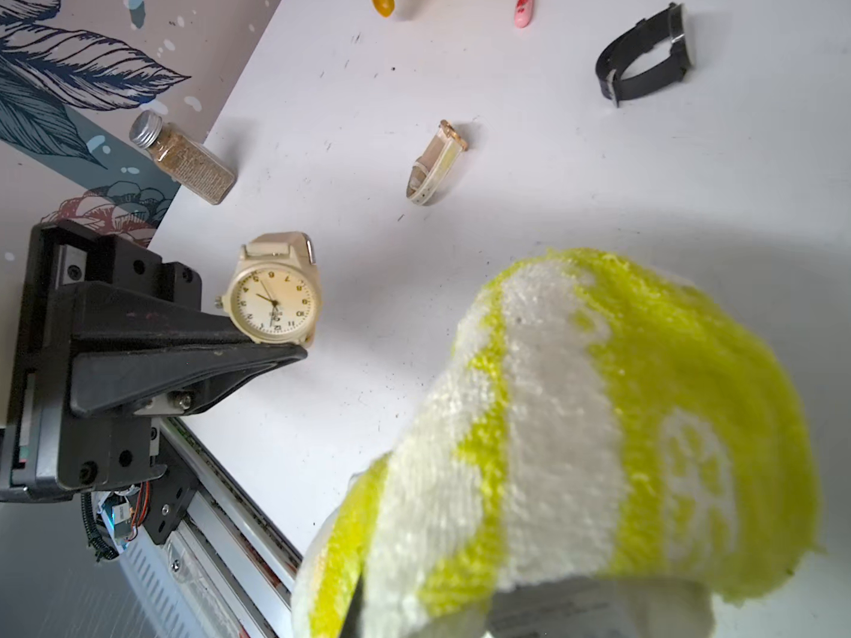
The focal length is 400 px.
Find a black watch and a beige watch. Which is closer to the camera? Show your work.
Black watch: pixel (660, 29), depth ≈ 29.9 cm
Beige watch: pixel (269, 300), depth ≈ 14.5 cm
Depths: 14.5 < 29.9
Answer: beige watch
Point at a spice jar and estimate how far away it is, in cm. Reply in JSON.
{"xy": [177, 153], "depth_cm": 49.2}
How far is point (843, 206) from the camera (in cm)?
23.1
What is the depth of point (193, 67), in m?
0.651
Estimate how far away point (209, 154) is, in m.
0.524
